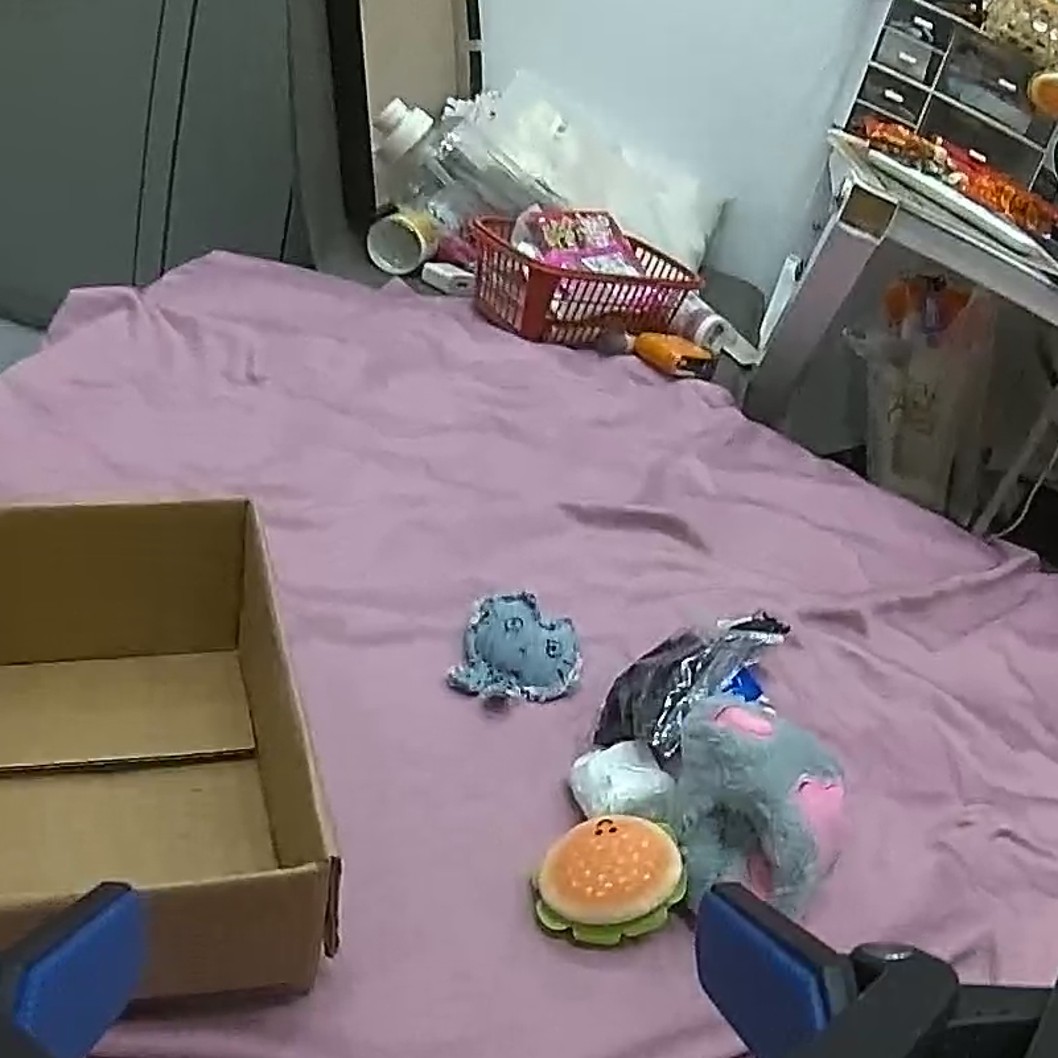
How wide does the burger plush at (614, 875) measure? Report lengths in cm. 6.3 cm.
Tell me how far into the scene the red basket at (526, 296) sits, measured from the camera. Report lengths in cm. 80.2 cm.
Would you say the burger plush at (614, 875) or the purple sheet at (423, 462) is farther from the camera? The purple sheet.
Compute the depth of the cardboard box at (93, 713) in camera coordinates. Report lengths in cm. 44.7 cm.
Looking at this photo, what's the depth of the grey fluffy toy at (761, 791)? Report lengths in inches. 15.0 in.
